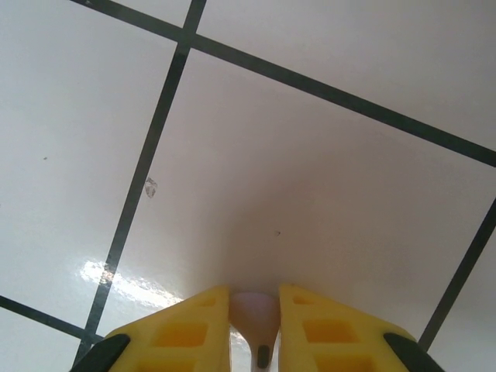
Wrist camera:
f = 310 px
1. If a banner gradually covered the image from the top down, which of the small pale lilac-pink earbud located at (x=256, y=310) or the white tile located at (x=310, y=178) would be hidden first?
The white tile.
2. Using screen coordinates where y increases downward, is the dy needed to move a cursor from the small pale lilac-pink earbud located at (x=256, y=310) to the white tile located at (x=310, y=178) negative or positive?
Negative.
